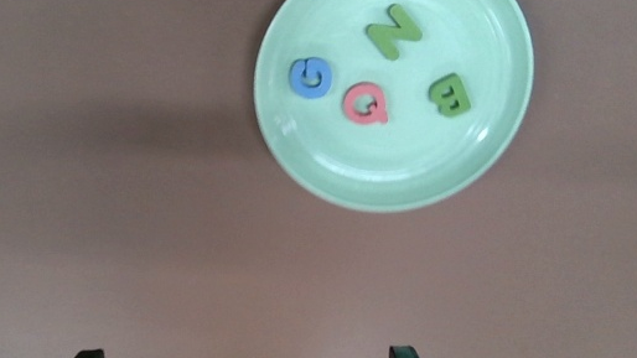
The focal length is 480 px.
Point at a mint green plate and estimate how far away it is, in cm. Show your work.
Pixel: (434, 145)
Endpoints: (255, 77), (532, 77)
Span in pixels = 532 - 255 = 277 px
Real span: about 20.3 cm
Depth = focal length * real span / span in pixels = 480 * 20.3 / 277 = 35.2 cm
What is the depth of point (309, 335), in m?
0.488
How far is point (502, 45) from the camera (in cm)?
34.5
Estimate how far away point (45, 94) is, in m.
0.389
